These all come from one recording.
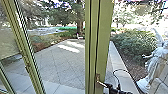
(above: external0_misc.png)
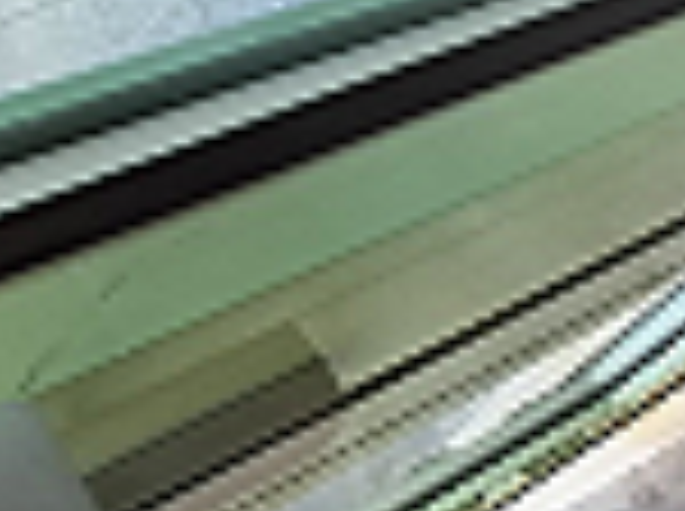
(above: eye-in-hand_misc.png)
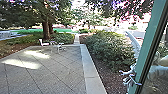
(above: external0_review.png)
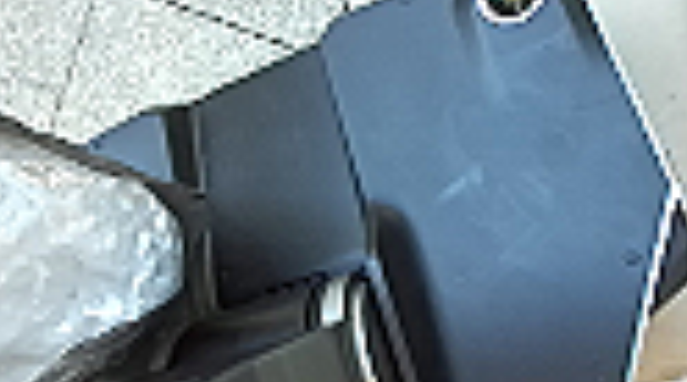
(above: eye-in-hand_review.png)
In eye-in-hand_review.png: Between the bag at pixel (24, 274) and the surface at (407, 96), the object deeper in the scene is the surface at (407, 96).
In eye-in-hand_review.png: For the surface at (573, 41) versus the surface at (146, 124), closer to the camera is the surface at (573, 41).
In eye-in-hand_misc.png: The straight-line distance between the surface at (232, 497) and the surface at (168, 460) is 0.029 m.
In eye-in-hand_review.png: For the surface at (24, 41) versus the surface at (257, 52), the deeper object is the surface at (24, 41).
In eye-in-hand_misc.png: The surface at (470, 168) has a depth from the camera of 0.190 m.
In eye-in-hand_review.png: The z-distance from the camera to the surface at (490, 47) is 0.422 m.
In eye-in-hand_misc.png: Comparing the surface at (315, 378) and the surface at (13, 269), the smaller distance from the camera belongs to the surface at (13, 269).
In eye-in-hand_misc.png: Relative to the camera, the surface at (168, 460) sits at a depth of 0.190 m.
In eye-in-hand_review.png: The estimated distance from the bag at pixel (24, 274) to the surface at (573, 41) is 0.427 m.
